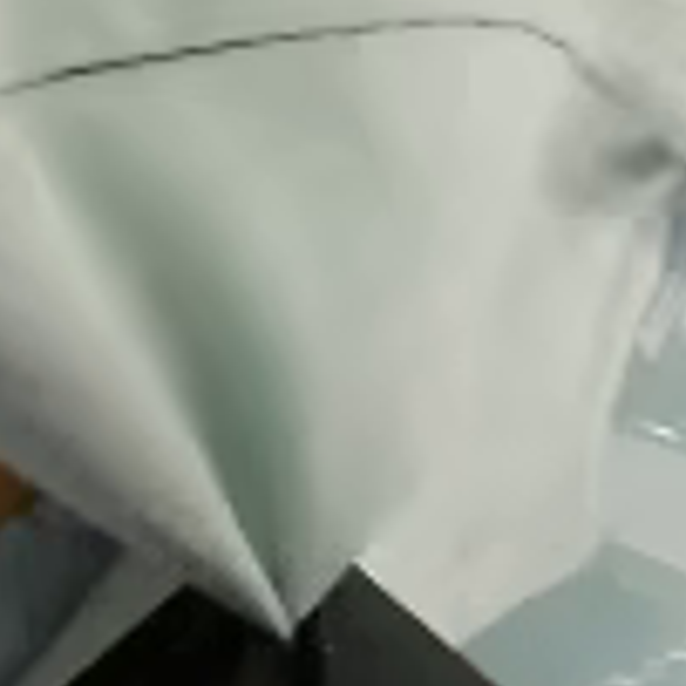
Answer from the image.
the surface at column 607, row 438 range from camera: 33 cm
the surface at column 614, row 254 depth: 27 cm
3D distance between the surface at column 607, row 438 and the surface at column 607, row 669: 8 cm
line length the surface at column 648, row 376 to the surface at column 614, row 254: 6 cm
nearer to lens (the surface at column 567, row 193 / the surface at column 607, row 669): the surface at column 567, row 193
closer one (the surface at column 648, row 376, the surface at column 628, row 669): the surface at column 648, row 376
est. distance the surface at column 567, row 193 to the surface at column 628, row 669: 17 cm
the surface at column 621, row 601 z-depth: 37 cm
